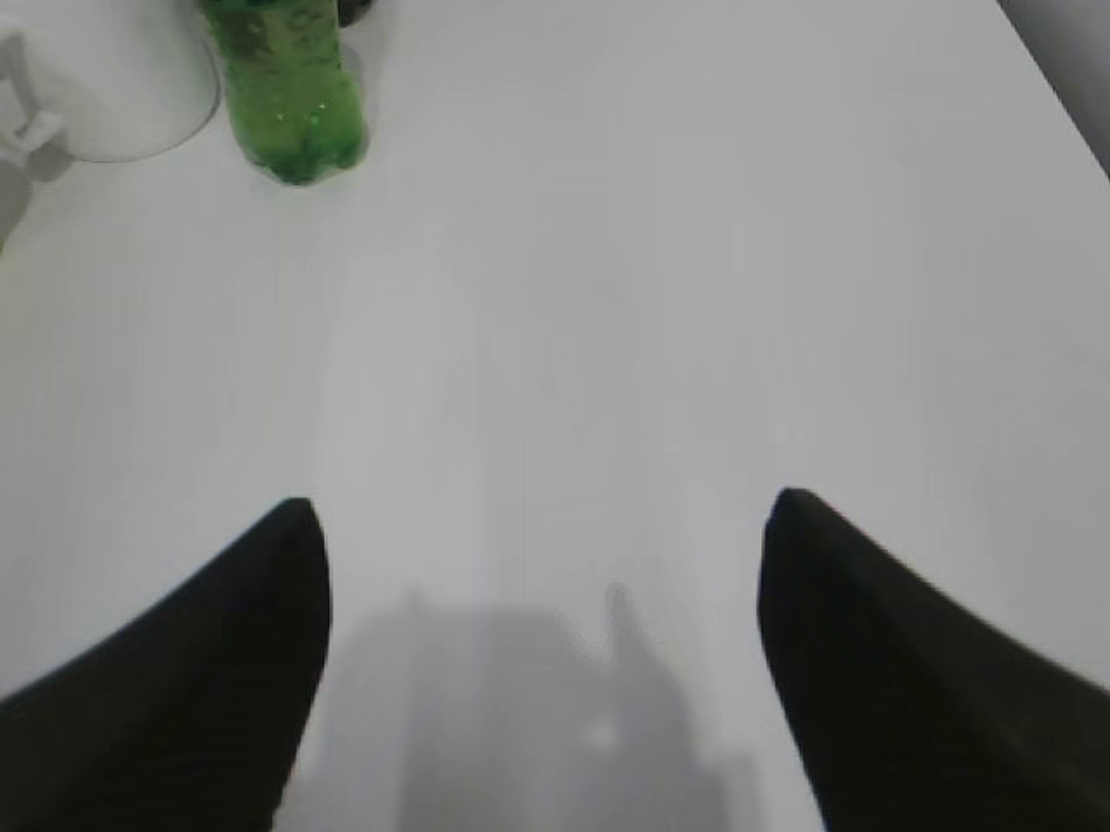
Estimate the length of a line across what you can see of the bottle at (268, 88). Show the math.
Physical size ≈ 4.8 cm
Edges: (227, 99), (345, 69)
Size in pixels = √((345 - 227)² + (99 - 69)²) = 122 px
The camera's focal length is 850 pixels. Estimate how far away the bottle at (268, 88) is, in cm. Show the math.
Depth = focal length × physical size / size in pixels = 850 × 4.8 / 122 = 33.4 cm
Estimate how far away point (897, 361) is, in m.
0.322
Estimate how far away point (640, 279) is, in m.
0.345
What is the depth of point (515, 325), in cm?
33.3
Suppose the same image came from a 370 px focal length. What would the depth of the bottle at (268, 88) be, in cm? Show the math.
Depth = focal length × physical size / size in pixels = 370 × 4.8 / 122 = 14.6 cm
